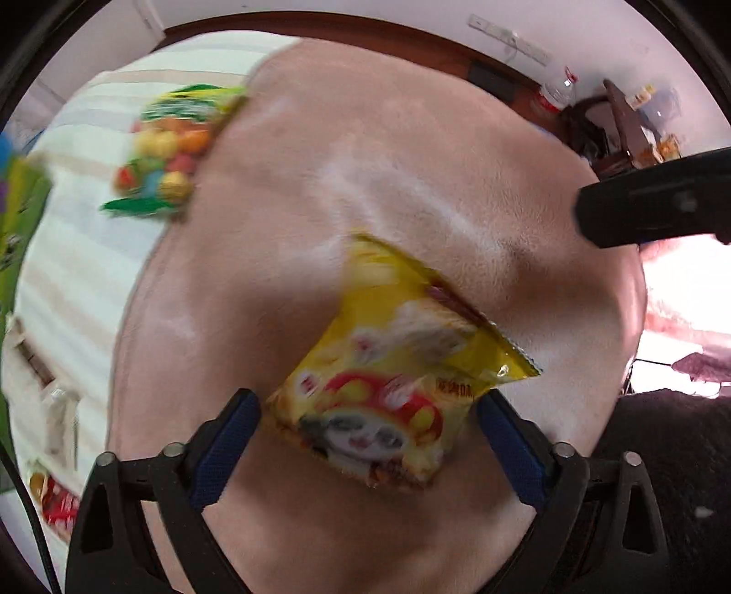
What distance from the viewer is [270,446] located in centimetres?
11.1

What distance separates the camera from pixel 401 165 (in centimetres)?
11.9

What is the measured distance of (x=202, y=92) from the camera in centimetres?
10.3

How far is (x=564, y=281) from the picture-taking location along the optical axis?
117mm

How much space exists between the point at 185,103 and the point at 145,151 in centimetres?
3.5

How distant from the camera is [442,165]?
12.1 cm

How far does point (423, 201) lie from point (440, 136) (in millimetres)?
42

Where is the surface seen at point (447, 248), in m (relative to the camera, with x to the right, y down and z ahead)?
(0.037, -0.026, 0.117)

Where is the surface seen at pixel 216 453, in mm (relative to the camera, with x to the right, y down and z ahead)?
(-45, 45, 72)

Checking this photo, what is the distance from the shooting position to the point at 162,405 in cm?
10.9

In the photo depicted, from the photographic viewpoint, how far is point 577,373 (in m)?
0.110

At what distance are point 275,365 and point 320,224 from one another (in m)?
0.063

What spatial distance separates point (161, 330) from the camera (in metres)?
0.107

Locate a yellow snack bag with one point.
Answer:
[393,370]

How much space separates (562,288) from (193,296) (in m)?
0.176

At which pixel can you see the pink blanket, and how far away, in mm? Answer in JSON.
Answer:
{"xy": [434, 192], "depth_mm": 119}
